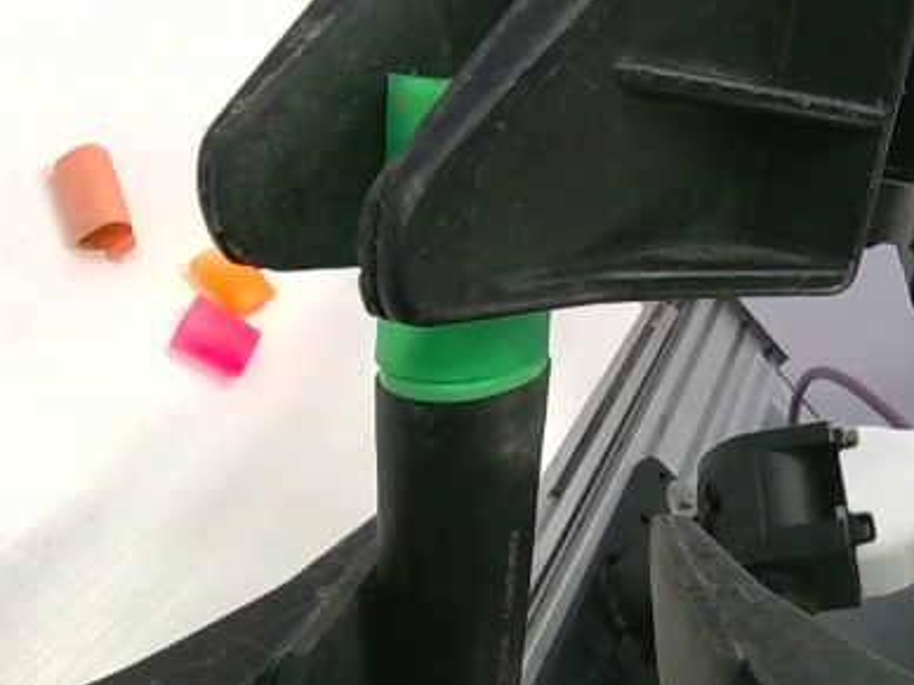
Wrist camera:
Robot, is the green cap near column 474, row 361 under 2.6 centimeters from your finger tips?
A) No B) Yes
A) No
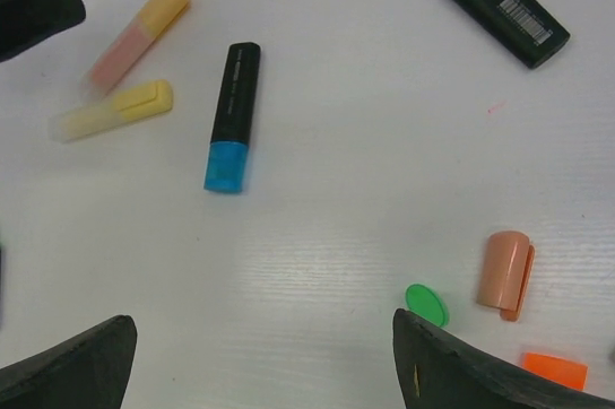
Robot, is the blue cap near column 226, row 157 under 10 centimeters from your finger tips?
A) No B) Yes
A) No
